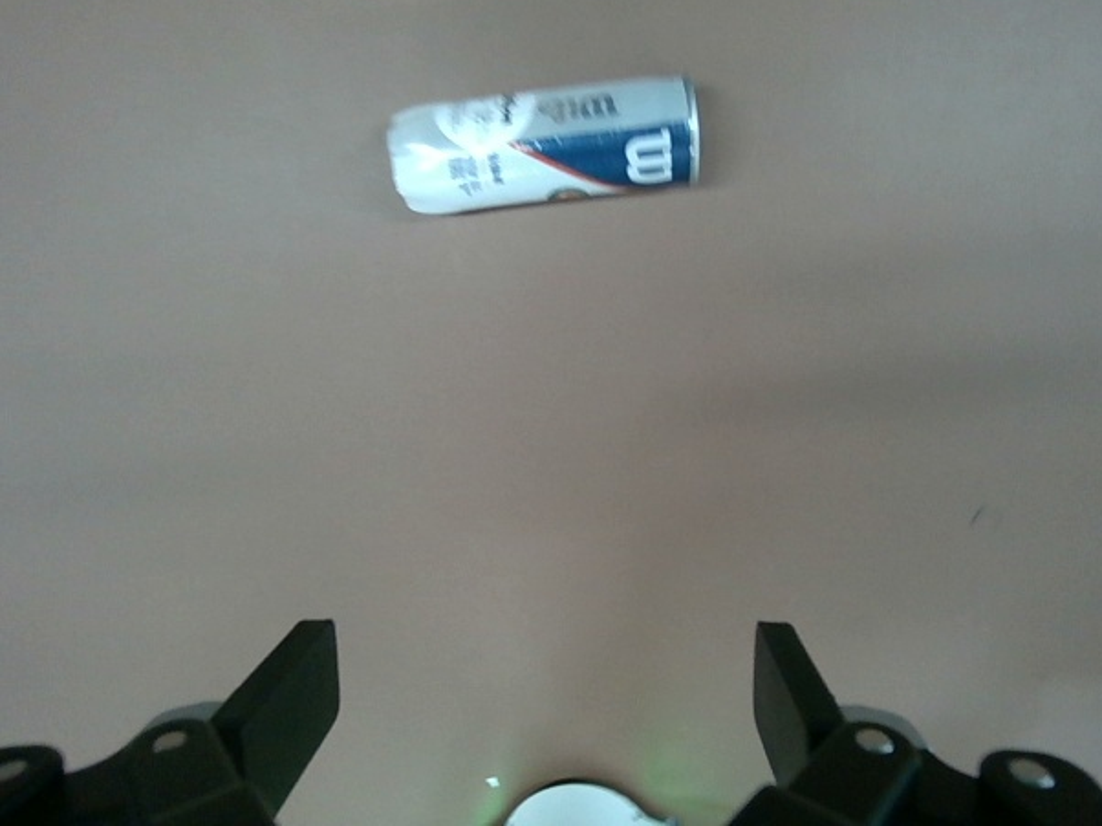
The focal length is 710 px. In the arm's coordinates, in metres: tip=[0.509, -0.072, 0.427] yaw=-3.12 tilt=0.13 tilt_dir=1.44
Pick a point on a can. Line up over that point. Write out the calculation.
Can: pixel (608, 138)
Going straight down, the gripper lands at: (588, 356)
Offset right in the image ≈ 0.018 m
Offset up in the image ≈ 0.160 m
Image right, in the arm's axes = (cos(yaw), sin(yaw)) = (cos(-3.12), sin(-3.12)) = (-1.000, -0.022)
Image up, in the arm's axes = (-sin(yaw), cos(yaw)) = (0.022, -1.000)
Move = offset right × image right + offset up × image up = 0.018 × (-1.000, -0.022) + 0.160 × (0.022, -1.000) = (-0.014, -0.160) m
Target = tip + move = (0.509, -0.072) + (-0.014, -0.160) = (0.495, -0.232) m
Length of the move = √((-0.014)² + (-0.160)²) = 0.161 m
Lined up to begin with (within 0.02 m)? 0.161 ≥ 0.02, so no
